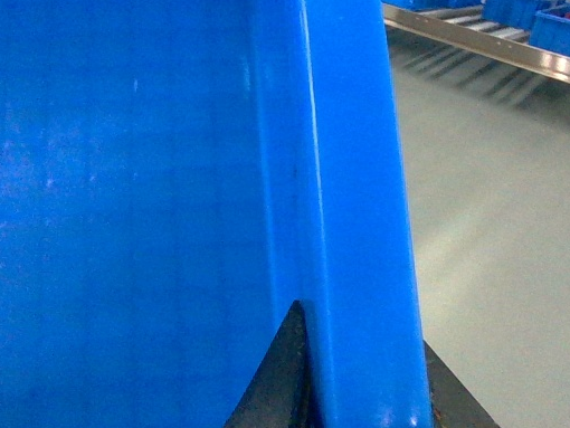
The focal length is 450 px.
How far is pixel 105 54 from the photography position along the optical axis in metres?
0.239

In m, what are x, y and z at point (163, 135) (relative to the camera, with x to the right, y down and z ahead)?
(-0.061, -0.040, 0.233)

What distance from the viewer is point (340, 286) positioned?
0.068 m

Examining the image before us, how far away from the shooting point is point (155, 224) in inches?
8.80

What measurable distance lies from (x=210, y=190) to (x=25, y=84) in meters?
0.110

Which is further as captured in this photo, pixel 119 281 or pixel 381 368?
pixel 119 281

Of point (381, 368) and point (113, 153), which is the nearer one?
point (381, 368)

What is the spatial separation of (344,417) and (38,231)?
0.200 m

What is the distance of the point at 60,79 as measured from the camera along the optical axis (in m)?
0.236

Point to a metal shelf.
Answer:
(499, 47)

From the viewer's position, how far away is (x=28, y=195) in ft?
0.731

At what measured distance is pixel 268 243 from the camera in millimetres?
223

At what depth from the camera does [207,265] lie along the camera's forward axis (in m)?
0.221

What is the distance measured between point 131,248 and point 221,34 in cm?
12.1

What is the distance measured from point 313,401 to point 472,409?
0.023m

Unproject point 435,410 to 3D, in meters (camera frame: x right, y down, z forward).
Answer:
(0.021, 0.028, 0.063)

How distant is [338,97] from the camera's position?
7.4cm
